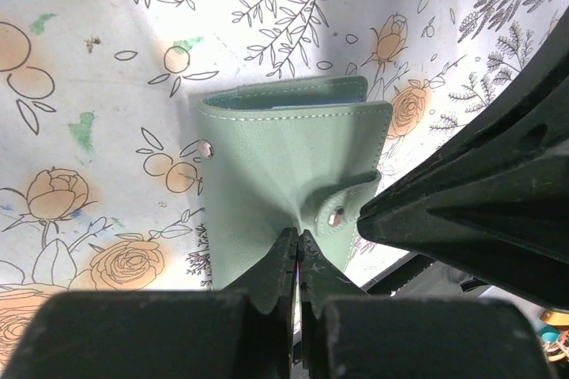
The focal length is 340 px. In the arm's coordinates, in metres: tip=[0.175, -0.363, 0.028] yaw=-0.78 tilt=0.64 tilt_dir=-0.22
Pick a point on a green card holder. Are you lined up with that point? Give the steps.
Green card holder: pixel (293, 133)
Going straight down, the gripper lands at: (277, 216)
Error right in the image ≈ -0.002 m
Error up in the image ≈ 0.049 m
Image right, in the arm's axes = (cos(yaw), sin(yaw)) = (cos(-0.78), sin(-0.78)) = (0.711, -0.703)
Image up, in the arm's axes = (-sin(yaw), cos(yaw)) = (0.703, 0.711)
Move = error right × image right + error up × image up = -0.002 × (0.711, -0.703) + 0.049 × (0.703, 0.711) = (0.033, 0.036) m
New position = tip + move = (0.175, -0.363) + (0.033, 0.036) = (0.208, -0.327) m
Length of the move = √(0.033² + 0.036²) = 0.049 m
Lined up (within 0.02 m)? 0.049 ≥ 0.02, so no
